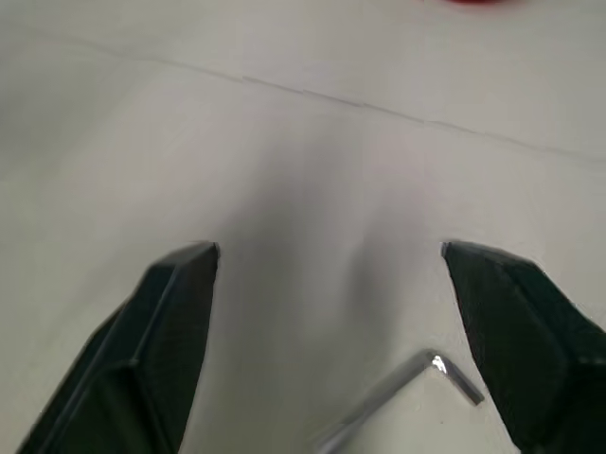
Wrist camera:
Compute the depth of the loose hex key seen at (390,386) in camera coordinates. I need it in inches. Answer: About 5in
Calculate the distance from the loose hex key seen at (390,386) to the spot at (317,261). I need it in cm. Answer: About 6cm
